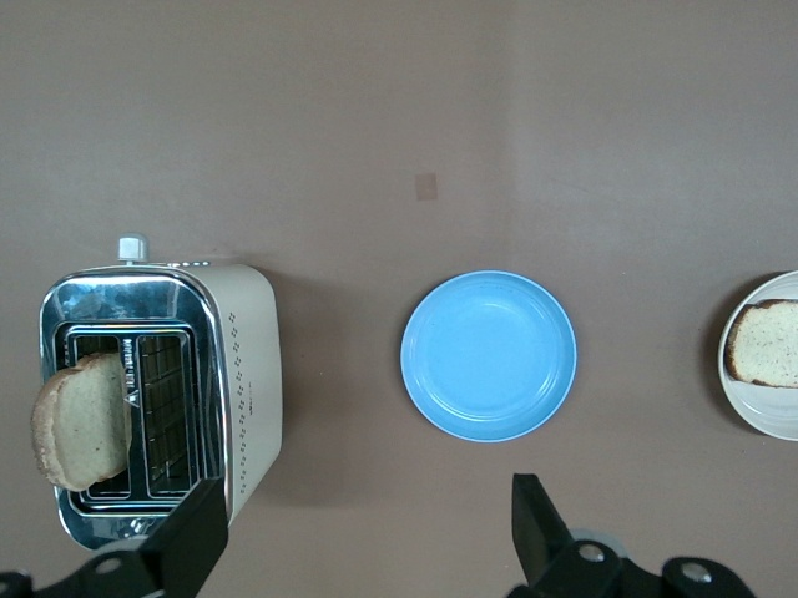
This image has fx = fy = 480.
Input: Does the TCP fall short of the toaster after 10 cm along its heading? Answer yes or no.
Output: Yes.
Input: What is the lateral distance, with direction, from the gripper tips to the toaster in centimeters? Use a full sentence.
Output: The side offset from the fingertips to the toaster works out to 16.2 cm to the left.
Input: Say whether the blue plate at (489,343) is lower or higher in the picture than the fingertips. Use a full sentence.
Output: In the picture, the blue plate at (489,343) appears higher than the fingertips.
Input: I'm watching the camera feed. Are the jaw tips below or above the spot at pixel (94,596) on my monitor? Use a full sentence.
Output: In the picture, the jaw tips are above the spot at pixel (94,596).
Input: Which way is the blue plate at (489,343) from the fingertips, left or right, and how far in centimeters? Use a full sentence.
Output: Measured sideways from the fingers, the position of the blue plate is 11.0 cm to the right.
